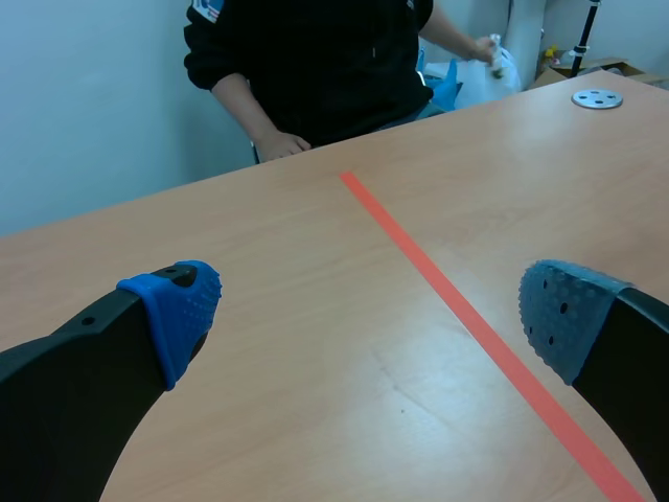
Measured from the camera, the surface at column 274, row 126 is 87.5 cm away.
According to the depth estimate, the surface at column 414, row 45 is 87.8 cm from the camera.
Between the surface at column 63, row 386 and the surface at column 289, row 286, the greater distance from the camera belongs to the surface at column 289, row 286.
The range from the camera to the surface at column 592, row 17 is 142.9 cm.
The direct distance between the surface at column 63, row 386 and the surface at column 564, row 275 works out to 10.0 cm.
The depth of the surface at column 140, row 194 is 94.3 cm.
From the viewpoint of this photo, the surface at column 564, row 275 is 9.0 cm away.
